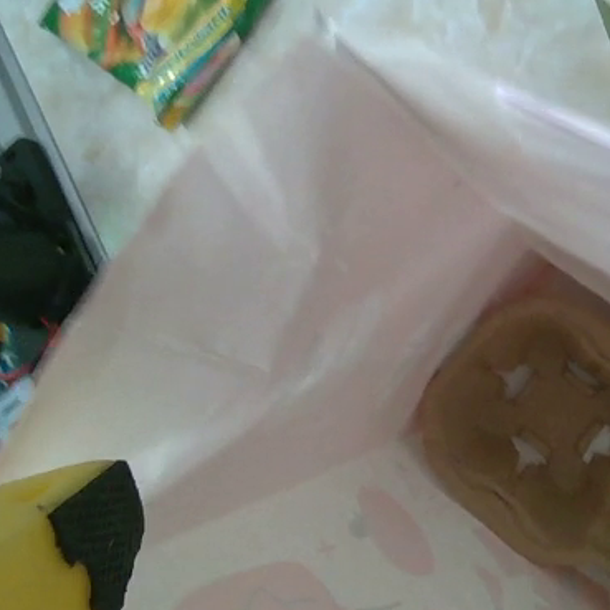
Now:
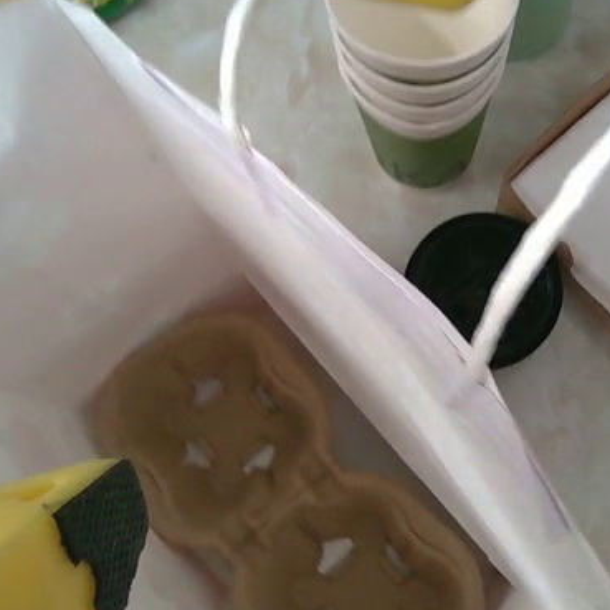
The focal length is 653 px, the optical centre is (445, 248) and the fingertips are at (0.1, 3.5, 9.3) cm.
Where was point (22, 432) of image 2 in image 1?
[374, 505]
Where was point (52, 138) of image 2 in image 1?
[357, 231]
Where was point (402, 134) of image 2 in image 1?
out of view
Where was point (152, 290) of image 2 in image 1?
[453, 310]
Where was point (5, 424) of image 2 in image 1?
[357, 504]
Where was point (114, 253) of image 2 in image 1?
[423, 304]
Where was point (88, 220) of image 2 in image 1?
[399, 293]
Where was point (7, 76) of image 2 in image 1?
[292, 175]
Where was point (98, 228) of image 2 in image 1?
[408, 294]
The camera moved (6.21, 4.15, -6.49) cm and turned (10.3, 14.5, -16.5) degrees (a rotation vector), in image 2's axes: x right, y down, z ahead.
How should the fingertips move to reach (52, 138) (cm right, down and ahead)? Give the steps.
In image 1: (357, 231)
Lens distortion: small
Corrected for the turn = (357, 231) rotated by (-10.3, -14.5, 16.5) degrees = (171, 300)
Disparity in y = 300 - 138 = 162 px
Pixels from centre = 300 - 248 = 52 px
Depth = (focal length * move down - pixels from centre * move ahead) / disparity = (653 * 4.15 - 52 * (-6.49)) / 162 = (2709.95 - (-337.48)) / 162 = 3047.43 / 162 = 18.8 cm
Right of the camera ~ -11.5 cm
Down from the camera ~ -3.2 cm
Offset = (right, down, depth) - fingertips = (-11.5, -3.2, 18.8) - (0.1, 3.5, 9.3) = (-11.6, -6.7, 9.5) cm
Is that point where the fingertips would close? no
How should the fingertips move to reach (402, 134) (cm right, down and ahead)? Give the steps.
In image 1: out of view, so can't triangulate
Estimated depth ~ 33.6 cm
Right of the camera = (x - centre x) * depth / focal length = (402 - 445) * 33.6 / 653 = -2.2 cm
Down from the camera = (y - centre y) * depth / focal length = (134 - 248) * 33.6 / 653 = -5.9 cm
Offset = (right, down, depth) - fingertips = (-2.2, -5.9, 33.6) - (0.1, 3.5, 9.3) = (-2.3, -9.4, 24.3) cm
Is that point where the fingertips would close? no
